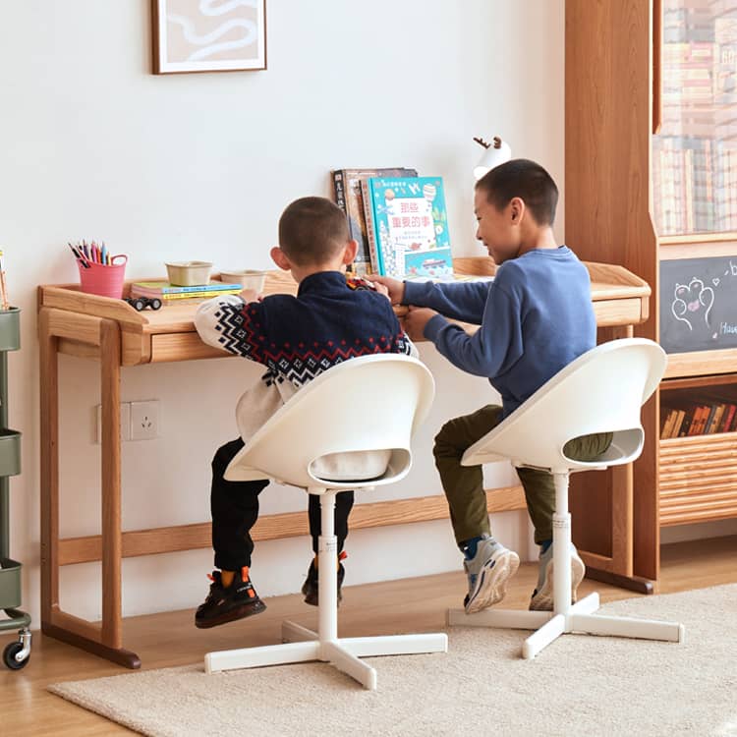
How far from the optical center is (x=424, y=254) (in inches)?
228

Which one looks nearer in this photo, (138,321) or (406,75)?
(138,321)

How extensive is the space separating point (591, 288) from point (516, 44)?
92 centimetres

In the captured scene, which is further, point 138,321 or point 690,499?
point 690,499

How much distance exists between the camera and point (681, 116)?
6082 millimetres

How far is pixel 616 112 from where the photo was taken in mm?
5939

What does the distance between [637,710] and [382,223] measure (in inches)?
69.2

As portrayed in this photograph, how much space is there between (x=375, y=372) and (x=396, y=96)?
1.69m

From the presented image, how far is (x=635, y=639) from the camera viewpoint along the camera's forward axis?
5004mm

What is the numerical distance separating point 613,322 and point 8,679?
1766mm

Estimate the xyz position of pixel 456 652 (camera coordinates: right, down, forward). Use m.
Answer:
(0.19, 0.60, 4.88)

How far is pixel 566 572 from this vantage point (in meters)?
4.96

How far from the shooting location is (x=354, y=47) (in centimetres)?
577

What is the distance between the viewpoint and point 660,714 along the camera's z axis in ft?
14.1

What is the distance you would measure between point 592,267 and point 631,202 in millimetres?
193

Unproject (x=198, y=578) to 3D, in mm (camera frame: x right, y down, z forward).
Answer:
(-416, 512, 5645)

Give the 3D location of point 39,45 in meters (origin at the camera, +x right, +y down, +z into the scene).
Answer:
(-0.73, -0.71, 5.12)

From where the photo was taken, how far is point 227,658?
4674mm

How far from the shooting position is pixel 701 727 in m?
4.21

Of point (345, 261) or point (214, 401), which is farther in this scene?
point (214, 401)

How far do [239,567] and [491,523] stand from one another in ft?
4.84
